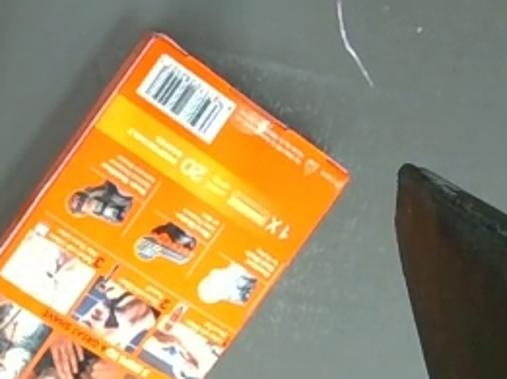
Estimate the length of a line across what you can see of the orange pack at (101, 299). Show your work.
Actual span ≈ 9.9 cm
Endpoints: (7, 231), (204, 374)
Span in the image = √((204 - 7)² + (374 - 231)²) = 243 px
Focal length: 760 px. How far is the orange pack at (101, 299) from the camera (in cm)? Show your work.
Depth = focal length × actual span / span in the image = 760 × 9.9 / 243 = 31.0 cm
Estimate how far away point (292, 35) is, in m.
0.318
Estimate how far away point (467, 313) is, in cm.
11.2
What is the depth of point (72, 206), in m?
0.286
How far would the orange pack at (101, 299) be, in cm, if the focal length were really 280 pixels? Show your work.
Depth = focal length × actual span / span in the image = 280 × 9.9 / 243 = 11.4 cm
